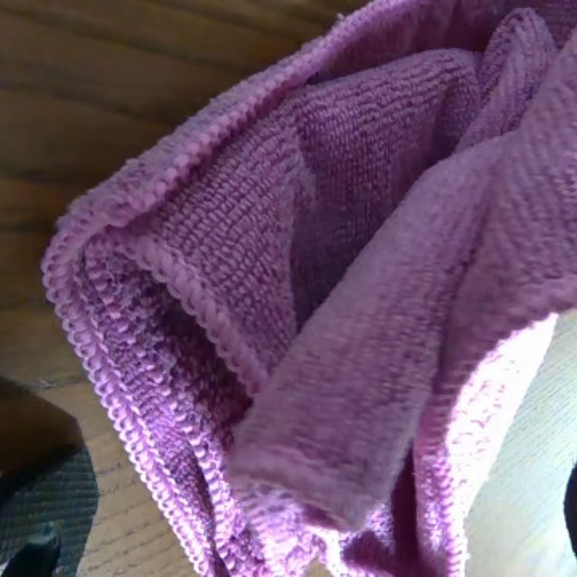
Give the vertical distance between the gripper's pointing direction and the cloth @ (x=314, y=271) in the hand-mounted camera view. Up: 2.7 cm
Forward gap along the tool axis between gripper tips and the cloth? 3.0 cm
